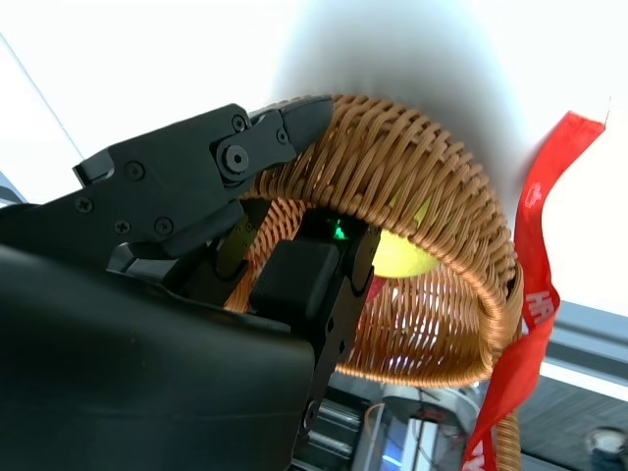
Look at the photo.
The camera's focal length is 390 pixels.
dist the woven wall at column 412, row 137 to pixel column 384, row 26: 8.5 cm
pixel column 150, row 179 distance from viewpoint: 7.6 cm
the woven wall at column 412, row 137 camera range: 12.8 cm
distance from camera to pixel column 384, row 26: 18.1 cm
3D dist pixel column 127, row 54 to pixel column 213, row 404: 24.7 cm
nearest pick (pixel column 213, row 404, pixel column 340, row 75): Pixel column 213, row 404
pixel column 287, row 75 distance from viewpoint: 21.6 cm
